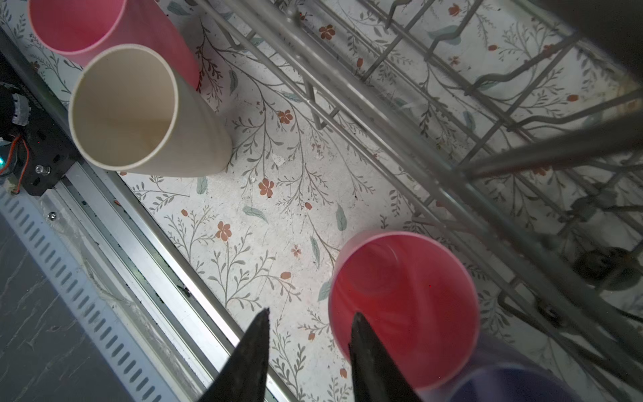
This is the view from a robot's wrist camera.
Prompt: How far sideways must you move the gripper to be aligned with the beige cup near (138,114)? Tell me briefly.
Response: It's 148 mm to the left.

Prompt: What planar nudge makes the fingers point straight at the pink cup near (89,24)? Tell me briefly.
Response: Shift it 191 mm to the left and 125 mm up.

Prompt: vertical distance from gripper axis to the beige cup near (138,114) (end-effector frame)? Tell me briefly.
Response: The beige cup near (138,114) is 61 mm up.

